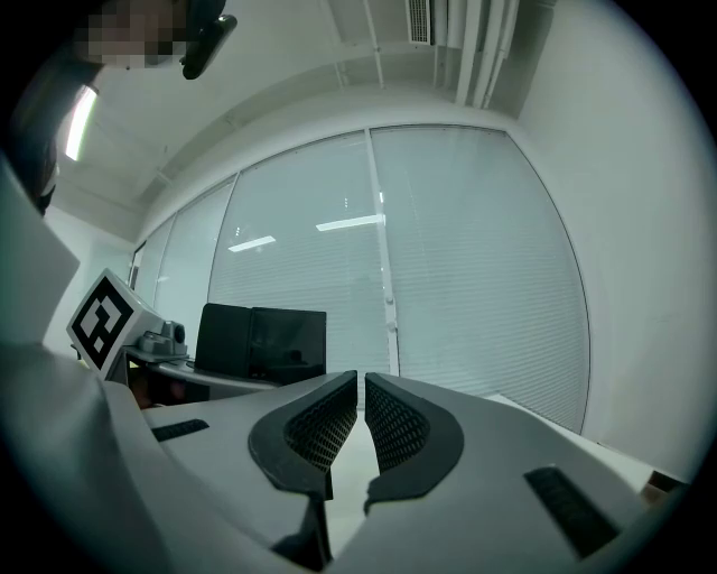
[request] how far away is pixel <226, 244> from the camera in this shot
[inches] No need to be exact. Leave out the unit.
[reply] 35
[request] how far away is the telephone at pixel <263, 338> from the camera in this shot
[inches] No need to be exact. Leave out the unit.
[reply] 5
[request] how far away is pixel <280, 303> from the camera in this shot
[inches] No need to be exact. Leave out the unit.
[reply] 29
[request] how far away is pixel <220, 368> from the camera in this shot
[inches] No need to be exact. Leave out the unit.
[reply] 5
[request] how far away is pixel <446, 161> from the camera in this shot
[inches] No need to be exact. Leave out the unit.
[reply] 30
[request] how far away is pixel <285, 140> from the camera in this shot
[inches] No need to be exact. Leave out the unit.
[reply] 41
[request] Give me the depth of pixel <427, 249>. [inches] No need to be exact. Leave out the unit.
[reply] 27
